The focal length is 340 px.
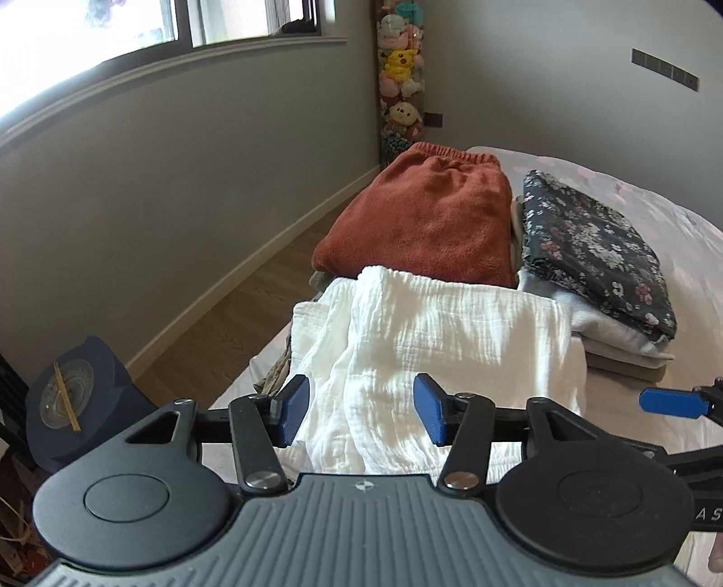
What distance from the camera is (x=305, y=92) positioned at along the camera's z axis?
1.270 m

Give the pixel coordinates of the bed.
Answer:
(692, 280)

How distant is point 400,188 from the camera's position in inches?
18.36

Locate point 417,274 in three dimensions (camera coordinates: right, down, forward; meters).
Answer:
(0.069, -0.033, 0.412)

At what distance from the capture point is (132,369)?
39.17 inches

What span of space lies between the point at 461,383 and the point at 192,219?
3.622ft

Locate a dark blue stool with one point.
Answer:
(77,402)

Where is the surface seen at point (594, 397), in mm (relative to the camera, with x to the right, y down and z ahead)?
(306, 126, 353)

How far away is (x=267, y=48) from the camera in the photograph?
1.004 meters

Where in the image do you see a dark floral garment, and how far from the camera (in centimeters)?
(592, 244), 36.4 centimeters

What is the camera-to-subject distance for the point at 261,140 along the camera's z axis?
1.192 m

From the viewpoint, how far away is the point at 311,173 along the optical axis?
59.86 inches

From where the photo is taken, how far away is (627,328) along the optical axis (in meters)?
0.320

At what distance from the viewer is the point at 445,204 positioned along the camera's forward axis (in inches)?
16.89

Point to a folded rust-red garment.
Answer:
(420, 221)

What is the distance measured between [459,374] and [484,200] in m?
0.274

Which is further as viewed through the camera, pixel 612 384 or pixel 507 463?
pixel 612 384

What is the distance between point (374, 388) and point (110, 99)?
3.400 feet

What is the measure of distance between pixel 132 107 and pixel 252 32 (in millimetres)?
710

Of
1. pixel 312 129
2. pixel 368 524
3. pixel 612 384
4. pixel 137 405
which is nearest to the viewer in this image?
pixel 368 524

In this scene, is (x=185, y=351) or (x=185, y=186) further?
(x=185, y=351)

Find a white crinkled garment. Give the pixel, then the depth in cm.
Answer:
(443, 343), 28.4 cm
